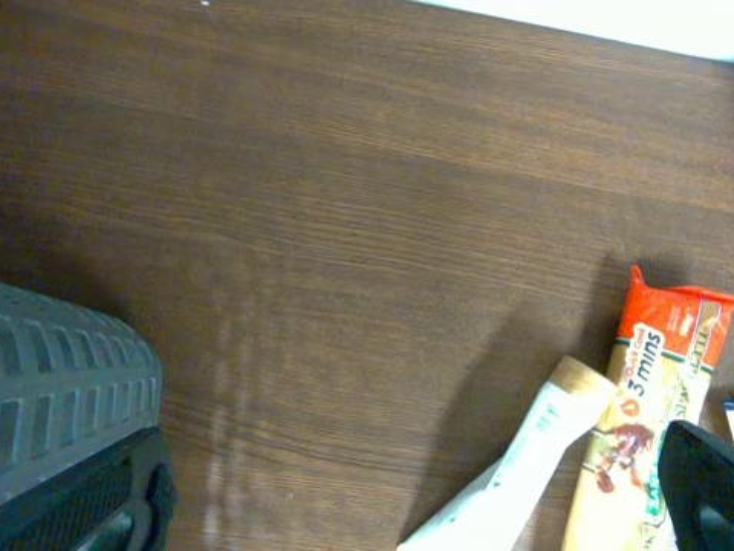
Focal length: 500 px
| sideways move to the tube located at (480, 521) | right: 0.050 m |
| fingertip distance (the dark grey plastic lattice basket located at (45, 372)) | 0.231 m |
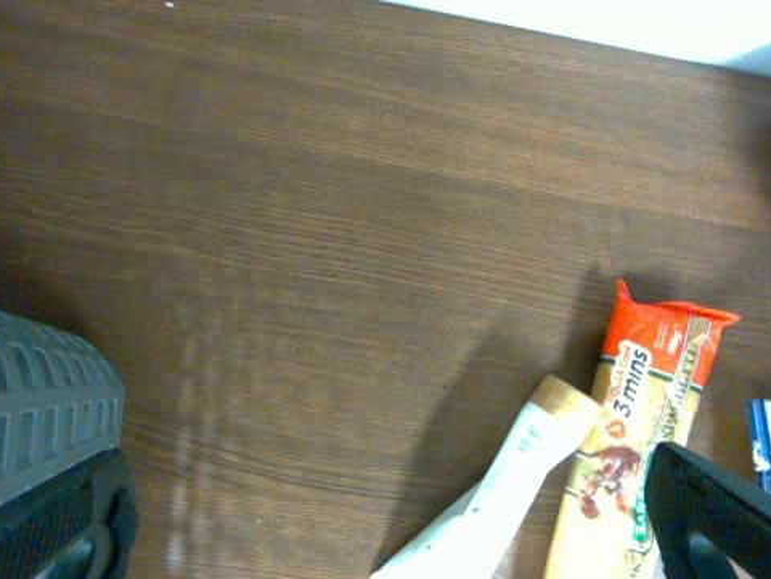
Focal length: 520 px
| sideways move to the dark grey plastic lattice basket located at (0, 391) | left: 0.181 m |
